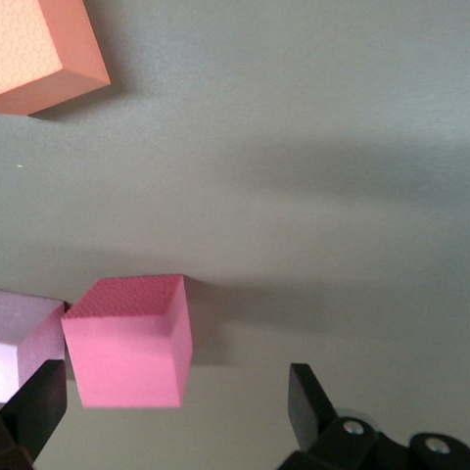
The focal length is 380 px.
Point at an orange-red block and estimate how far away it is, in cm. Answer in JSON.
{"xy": [6, 56], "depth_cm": 16.7}
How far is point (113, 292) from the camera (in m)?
0.24
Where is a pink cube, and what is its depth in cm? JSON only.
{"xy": [127, 328], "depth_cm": 20.6}
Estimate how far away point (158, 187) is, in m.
0.24
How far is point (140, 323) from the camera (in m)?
0.20
